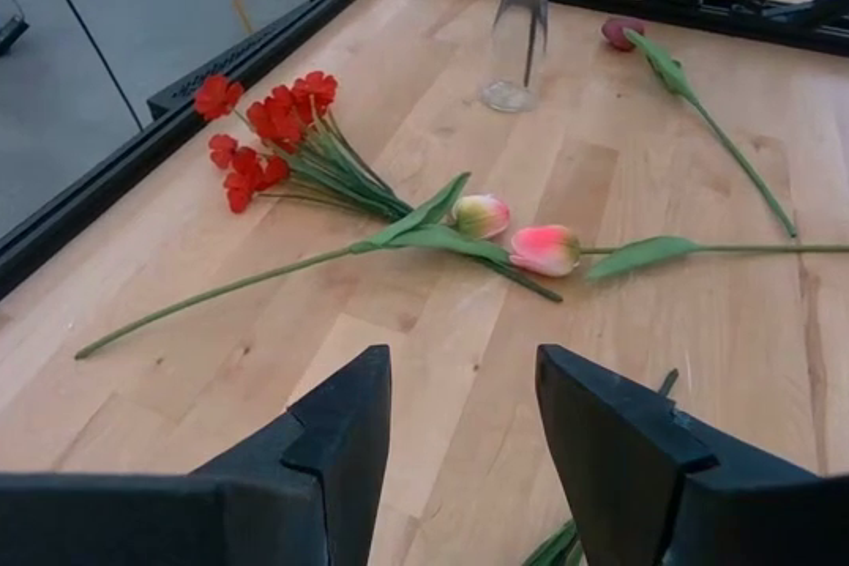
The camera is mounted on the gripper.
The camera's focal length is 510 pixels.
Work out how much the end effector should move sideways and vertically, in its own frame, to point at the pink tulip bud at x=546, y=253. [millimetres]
74 right / 38 down

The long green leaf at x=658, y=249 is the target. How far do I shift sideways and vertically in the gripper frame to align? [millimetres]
160 right / 42 down

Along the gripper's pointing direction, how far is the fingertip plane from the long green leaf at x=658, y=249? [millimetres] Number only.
250

